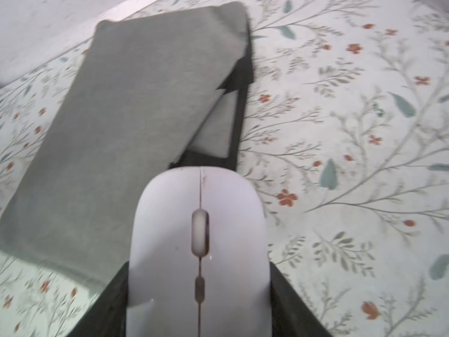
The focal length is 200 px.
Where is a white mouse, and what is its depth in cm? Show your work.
Position in the image: (226, 313)
Edges: (130, 255), (267, 255)
Apparent size = 267 - 130 = 137 px
True size ~ 5.3 cm
Depth = focal length * true size / apparent size = 200 * 5.3 / 137 = 7.7 cm
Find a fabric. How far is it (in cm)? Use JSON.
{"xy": [158, 64], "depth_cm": 30.4}
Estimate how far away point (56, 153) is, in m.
0.29
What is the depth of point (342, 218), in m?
0.20
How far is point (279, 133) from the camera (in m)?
0.25
